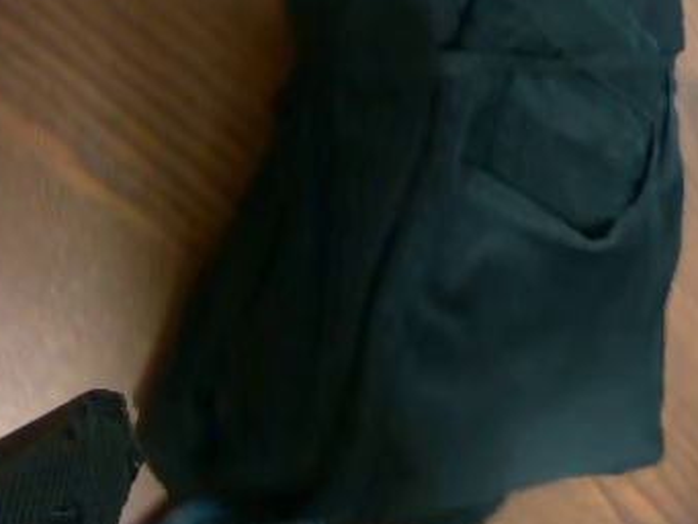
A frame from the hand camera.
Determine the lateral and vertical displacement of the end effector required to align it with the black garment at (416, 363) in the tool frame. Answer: left: 0.005 m, down: 0.082 m
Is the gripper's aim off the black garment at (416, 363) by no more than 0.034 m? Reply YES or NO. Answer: NO
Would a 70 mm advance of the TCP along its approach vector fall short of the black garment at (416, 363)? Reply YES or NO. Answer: YES
